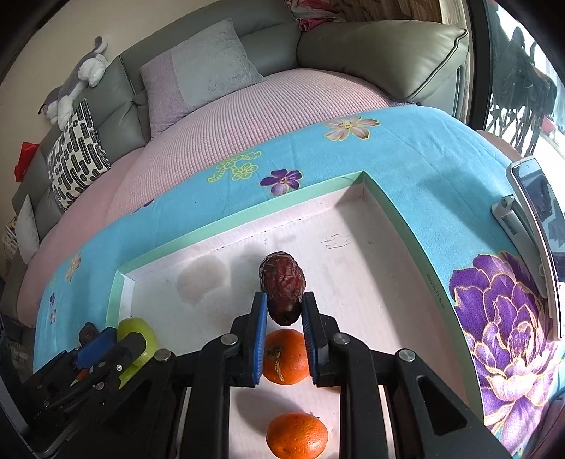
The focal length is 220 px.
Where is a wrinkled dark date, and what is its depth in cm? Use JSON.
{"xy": [281, 276], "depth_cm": 13.0}
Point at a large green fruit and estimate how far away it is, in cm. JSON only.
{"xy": [134, 324], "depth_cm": 14.3}
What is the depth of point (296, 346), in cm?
11.1
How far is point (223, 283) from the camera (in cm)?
18.4
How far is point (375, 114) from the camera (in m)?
0.268
